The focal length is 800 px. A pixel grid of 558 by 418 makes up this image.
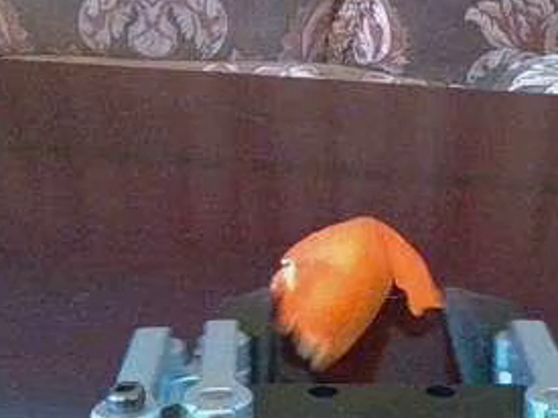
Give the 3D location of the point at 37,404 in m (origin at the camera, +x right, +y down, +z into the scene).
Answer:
(-0.059, 0.048, 0.203)

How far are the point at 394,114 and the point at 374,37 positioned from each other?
3.092 ft

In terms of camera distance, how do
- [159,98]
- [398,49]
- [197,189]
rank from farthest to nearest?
[398,49] > [159,98] > [197,189]

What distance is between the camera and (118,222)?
0.857 ft

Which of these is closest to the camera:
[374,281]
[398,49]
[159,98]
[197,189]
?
[374,281]

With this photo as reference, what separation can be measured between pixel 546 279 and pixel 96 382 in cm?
12.8

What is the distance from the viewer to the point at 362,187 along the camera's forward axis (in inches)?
10.69

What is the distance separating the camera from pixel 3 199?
274mm

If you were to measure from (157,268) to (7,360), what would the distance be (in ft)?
0.159

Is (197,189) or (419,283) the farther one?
(197,189)

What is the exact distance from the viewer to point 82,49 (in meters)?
1.309

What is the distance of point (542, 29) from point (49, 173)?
3.286 feet

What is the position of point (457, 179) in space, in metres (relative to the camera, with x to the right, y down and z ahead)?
(0.062, -0.010, 0.274)

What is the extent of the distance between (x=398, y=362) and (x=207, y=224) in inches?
3.14

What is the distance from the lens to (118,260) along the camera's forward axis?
0.806ft

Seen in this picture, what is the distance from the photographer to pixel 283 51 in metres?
1.284

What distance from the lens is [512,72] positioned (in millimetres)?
1095

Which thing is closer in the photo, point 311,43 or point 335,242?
point 335,242

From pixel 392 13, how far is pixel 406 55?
6.9 cm

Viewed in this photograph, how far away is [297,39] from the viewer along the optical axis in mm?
1279

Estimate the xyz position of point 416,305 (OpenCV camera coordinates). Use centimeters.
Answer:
(3.8, 2.6, 22.0)

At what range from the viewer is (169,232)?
25.6 centimetres
